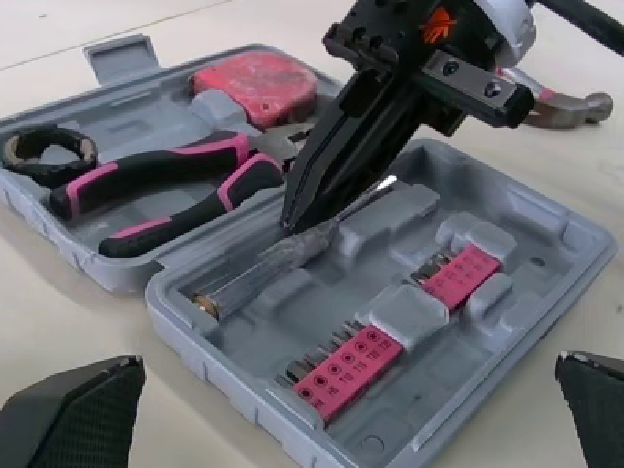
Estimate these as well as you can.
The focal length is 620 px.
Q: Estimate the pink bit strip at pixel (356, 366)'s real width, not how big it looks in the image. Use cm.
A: Close to 1.7 cm.
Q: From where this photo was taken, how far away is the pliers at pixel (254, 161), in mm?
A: I'd say 295 mm.
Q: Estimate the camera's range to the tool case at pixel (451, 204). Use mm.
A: It's 319 mm away.
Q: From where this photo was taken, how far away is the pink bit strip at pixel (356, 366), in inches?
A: About 8.6 in from the camera.
